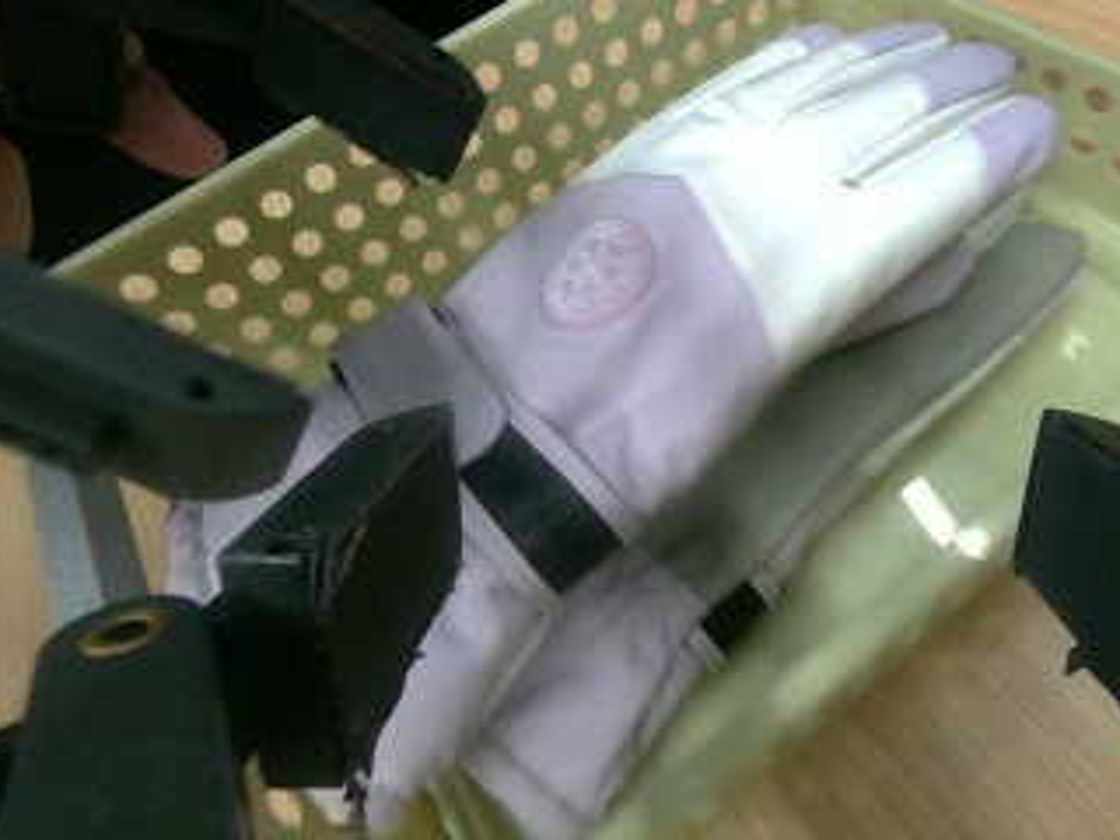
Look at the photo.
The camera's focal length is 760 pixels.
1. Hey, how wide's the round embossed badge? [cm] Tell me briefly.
roughly 2.9 centimeters
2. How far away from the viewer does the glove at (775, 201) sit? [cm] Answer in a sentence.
Its depth is about 17.6 centimeters.
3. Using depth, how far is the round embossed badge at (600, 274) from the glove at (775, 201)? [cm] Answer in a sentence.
They're about 4.4 centimeters apart.
